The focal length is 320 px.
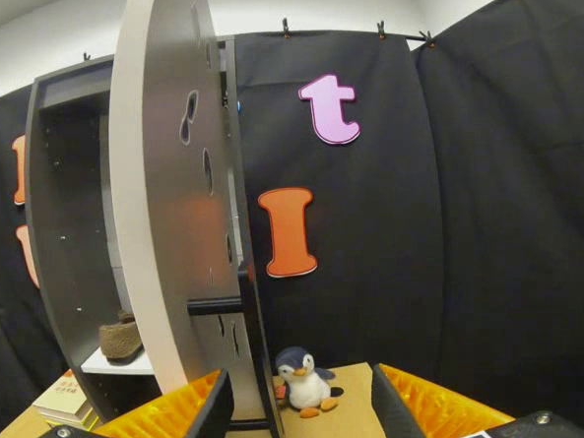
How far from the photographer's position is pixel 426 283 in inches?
34.75

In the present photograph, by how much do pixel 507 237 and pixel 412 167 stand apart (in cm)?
34.9

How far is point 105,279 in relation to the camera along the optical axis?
647 millimetres

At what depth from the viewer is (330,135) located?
2.825 feet

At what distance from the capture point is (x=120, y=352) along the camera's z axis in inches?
17.62

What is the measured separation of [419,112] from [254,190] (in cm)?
54.5

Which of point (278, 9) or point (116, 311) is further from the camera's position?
point (278, 9)

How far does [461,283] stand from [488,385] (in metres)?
0.383

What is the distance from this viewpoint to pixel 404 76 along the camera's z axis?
0.852 meters

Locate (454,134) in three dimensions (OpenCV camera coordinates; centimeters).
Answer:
(46.3, -28.6, 81.7)

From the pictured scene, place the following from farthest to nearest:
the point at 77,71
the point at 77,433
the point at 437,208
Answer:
the point at 437,208
the point at 77,71
the point at 77,433

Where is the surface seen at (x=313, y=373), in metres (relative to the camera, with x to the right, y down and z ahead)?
(0.053, 0.430, 0.701)

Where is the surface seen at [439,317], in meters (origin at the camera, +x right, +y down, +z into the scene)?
(0.463, 0.347, 0.891)

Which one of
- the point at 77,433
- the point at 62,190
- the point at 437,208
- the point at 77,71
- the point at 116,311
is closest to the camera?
the point at 77,433

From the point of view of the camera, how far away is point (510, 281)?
686 mm

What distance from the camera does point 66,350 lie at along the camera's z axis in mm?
413

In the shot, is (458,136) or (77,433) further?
(458,136)

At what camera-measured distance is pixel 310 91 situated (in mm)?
848

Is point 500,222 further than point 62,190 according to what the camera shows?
Yes

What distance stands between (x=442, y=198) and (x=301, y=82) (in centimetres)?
56.3

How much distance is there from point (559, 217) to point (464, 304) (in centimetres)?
42.1

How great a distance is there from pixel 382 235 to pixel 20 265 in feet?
3.916

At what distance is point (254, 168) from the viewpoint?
85.9 centimetres
